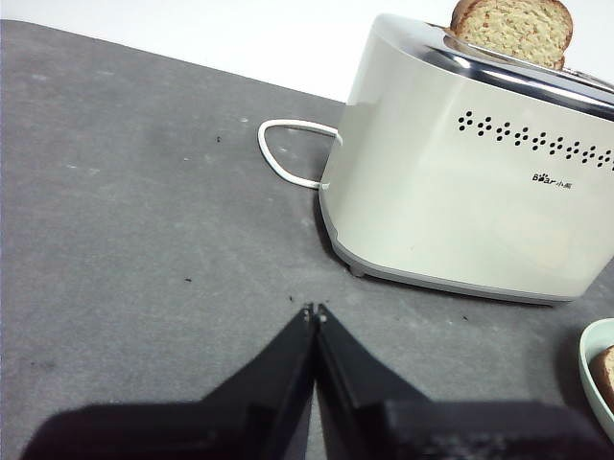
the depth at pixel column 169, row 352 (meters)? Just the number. 0.255
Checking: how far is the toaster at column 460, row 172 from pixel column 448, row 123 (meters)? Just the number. 0.038
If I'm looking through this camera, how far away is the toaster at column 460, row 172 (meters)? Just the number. 0.296
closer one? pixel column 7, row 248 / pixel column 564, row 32 pixel column 7, row 248
